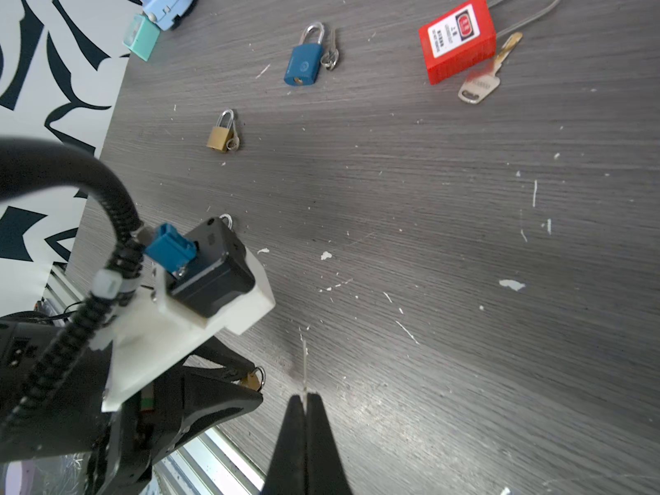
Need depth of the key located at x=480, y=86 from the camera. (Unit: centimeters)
around 21.8 centimeters
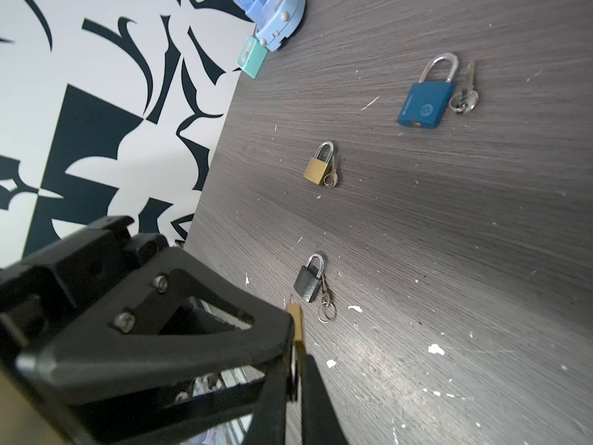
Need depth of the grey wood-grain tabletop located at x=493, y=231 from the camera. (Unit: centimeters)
around 18.1 centimeters
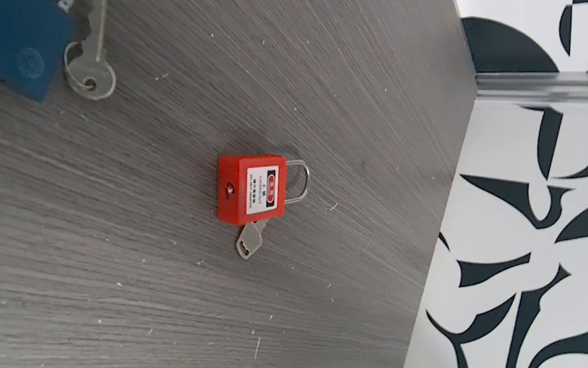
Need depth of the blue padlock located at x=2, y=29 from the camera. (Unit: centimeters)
around 15.9 centimeters
